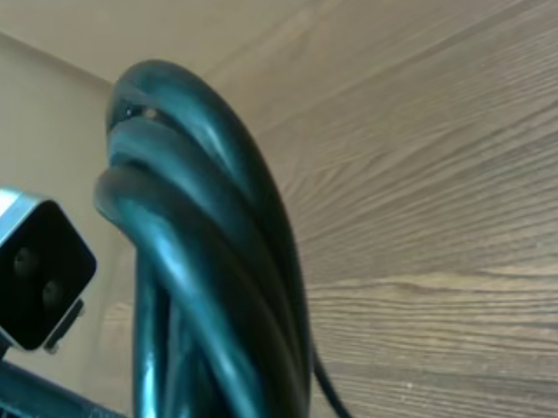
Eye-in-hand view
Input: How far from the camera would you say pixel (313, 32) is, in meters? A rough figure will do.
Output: approximately 0.70 meters
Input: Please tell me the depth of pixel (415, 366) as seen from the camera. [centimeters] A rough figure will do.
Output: approximately 42 centimeters
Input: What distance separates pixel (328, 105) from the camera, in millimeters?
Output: approximately 620 millimeters
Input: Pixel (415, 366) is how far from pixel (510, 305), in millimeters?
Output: approximately 86 millimeters
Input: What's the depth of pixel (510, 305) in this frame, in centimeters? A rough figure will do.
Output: approximately 38 centimeters
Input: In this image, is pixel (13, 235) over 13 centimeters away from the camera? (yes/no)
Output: yes
